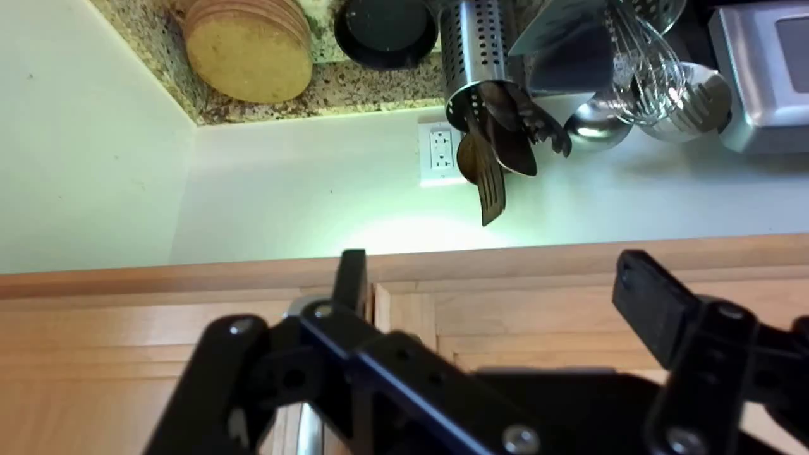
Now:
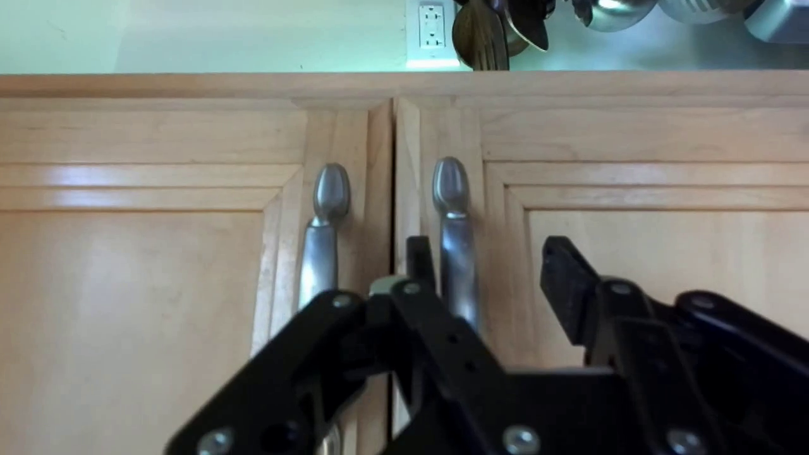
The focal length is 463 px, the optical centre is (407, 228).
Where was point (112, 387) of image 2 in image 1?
out of view
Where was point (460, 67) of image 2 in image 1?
[467, 185]
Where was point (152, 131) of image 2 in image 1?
[202, 318]
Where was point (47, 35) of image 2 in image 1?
[132, 190]
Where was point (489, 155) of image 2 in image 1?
[441, 331]
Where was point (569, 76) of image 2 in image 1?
[509, 256]
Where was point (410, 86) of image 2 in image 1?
[387, 270]
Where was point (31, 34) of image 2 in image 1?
[120, 192]
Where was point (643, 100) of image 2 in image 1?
[561, 279]
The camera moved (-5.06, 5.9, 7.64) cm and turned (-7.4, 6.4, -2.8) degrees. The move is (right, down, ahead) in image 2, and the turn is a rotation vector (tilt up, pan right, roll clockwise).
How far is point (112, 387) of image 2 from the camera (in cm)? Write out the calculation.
Same point in image 1: out of view, so can't triangulate
Depth by eye ≈ 19.1 cm
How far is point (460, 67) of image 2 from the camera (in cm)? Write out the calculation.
Same point in image 1: (467, 185)
Lens distortion: small
With the camera's turn undone = (467, 185) rotated by (7.4, -6.4, 2.8) degrees = (419, 126)
Disparity in y = 126 − 67 = 59 px
Pixels from centre = 126 − 228 = -102 px
Depth = (focal length × move down − pixels from centre × move ahead) / disparity = (463 × 5.9 − (-102) × 7.64) / 59 = (2731.7 − (-779.28)) / 59 = 3510.98 / 59 = 59.5 cm
